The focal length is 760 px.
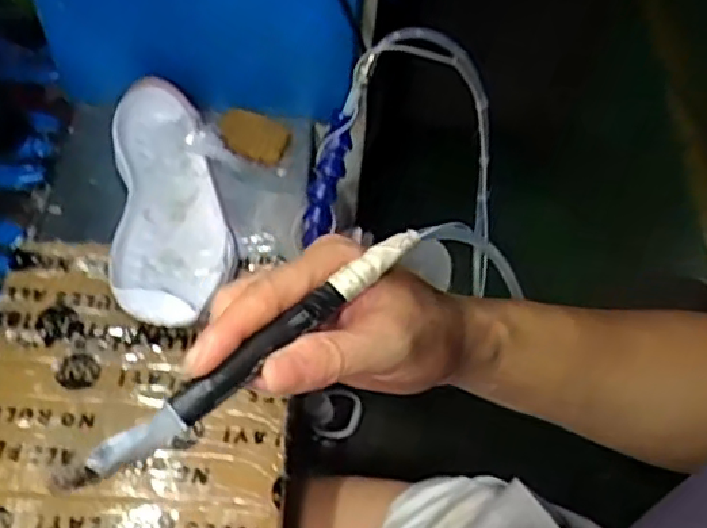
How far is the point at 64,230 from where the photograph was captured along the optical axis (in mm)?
675

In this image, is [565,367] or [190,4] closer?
[565,367]

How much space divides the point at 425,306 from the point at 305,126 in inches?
17.66

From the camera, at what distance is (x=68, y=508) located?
535mm

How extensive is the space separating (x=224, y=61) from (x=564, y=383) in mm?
469

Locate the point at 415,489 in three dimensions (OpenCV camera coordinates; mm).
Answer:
(52, 192, 646)

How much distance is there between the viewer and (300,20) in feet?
2.19

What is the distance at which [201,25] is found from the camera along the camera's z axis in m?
0.69

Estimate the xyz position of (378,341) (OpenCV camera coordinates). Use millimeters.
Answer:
(11, 34, 327)

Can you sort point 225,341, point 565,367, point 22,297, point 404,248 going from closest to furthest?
1. point 225,341
2. point 404,248
3. point 565,367
4. point 22,297

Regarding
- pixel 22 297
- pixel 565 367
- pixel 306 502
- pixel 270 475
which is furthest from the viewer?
pixel 306 502

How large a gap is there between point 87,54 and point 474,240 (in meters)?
0.49

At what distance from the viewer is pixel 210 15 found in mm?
677

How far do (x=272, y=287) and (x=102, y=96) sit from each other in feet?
1.69

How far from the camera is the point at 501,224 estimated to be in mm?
1884

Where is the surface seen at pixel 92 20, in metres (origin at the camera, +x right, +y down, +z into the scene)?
(-0.234, -0.218, 0.680)

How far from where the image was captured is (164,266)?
628mm

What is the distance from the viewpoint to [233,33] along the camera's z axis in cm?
69.0

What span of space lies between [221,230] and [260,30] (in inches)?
7.42

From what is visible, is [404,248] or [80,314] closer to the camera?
[404,248]

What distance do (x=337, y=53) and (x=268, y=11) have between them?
0.232 ft

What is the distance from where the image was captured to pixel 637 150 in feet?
5.20

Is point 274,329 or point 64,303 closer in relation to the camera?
point 274,329
